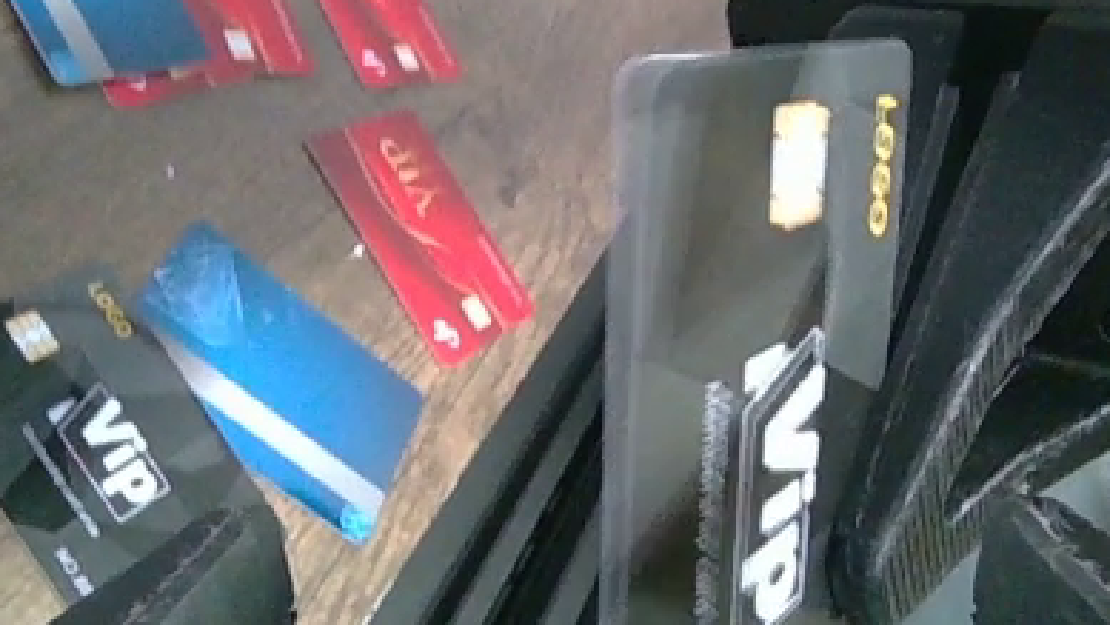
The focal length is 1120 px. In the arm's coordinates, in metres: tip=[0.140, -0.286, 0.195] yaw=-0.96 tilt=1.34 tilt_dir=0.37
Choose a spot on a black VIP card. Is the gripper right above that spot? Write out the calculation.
Black VIP card: pixel (61, 400)
Where the gripper would land: (635, 568)
Error right in the picture ≈ -0.007 m
Error up in the picture ≈ 0.102 m
Picture right, in the arm's axes = (cos(yaw), sin(yaw)) = (cos(-0.96), sin(-0.96)) = (0.574, -0.819)
Picture up, in the arm's axes = (-sin(yaw), cos(yaw)) = (0.819, 0.574)
Move = error right * picture right + error up * picture up = -0.007 * (0.574, -0.819) + 0.102 * (0.819, 0.574) = (0.080, 0.064) m
Target = tip + move = (0.140, -0.286) + (0.080, 0.064) = (0.220, -0.222) m
Distance to move = sqrt(0.080^2 + 0.064^2) = 0.102 m
Lined up (within 0.02 m)? 0.102 >= 0.02, so no
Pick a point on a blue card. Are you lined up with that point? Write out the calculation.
Blue card: pixel (309, 409)
Where the gripper would land: (635, 568)
Error right in the picture ≈ 0.055 m (measured parallel to the ground, though from here the point appears left of the landing spot)
Error up in the picture ≈ 0.129 m
Picture right, in the arm's axes = (cos(yaw), sin(yaw)) = (cos(-0.96), sin(-0.96)) = (0.574, -0.819)
Picture up, in the arm's axes = (-sin(yaw), cos(yaw)) = (0.819, 0.574)
Move = error right * picture right + error up * picture up = 0.055 * (0.574, -0.819) + 0.129 * (0.819, 0.574) = (0.137, 0.029) m
Target = tip + move = (0.140, -0.286) + (0.137, 0.029) = (0.277, -0.257) m
Distance to move = sqrt(0.137^2 + 0.029^2) = 0.140 m
Lined up (within 0.02 m)? 0.140 >= 0.02, so no
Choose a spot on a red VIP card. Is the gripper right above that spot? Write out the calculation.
Red VIP card: pixel (403, 201)
Where the gripper would land: (635, 568)
Error right in the picture ≈ 0.070 m (measured parallel to the ground, though from here the point appears left of the landing spot)
Error up in the picture ≈ 0.216 m
Picture right, in the arm's axes = (cos(yaw), sin(yaw)) = (cos(-0.96), sin(-0.96)) = (0.574, -0.819)
Picture up, in the arm's axes = (-sin(yaw), cos(yaw)) = (0.819, 0.574)
Move = error right * picture right + error up * picture up = 0.070 * (0.574, -0.819) + 0.216 * (0.819, 0.574) = (0.217, 0.067) m
Target = tip + move = (0.140, -0.286) + (0.217, 0.067) = (0.357, -0.219) m
Distance to move = sqrt(0.217^2 + 0.067^2) = 0.227 m
Lined up (within 0.02 m)? 0.227 >= 0.02, so no
